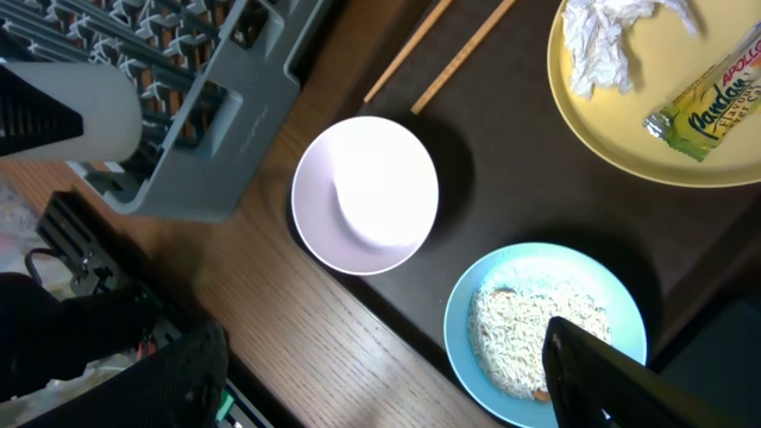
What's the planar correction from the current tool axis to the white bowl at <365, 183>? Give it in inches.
0.5 inches left / 1.8 inches down
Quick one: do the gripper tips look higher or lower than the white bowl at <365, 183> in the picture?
lower
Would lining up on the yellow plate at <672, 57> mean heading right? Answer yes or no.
yes
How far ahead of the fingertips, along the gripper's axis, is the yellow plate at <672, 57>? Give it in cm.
21.3 centimetres
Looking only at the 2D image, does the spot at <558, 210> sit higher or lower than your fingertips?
higher
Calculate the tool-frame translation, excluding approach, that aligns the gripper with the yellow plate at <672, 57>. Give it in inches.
7.9 inches right / 2.3 inches up
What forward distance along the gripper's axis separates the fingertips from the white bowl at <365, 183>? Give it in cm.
24.6 centimetres
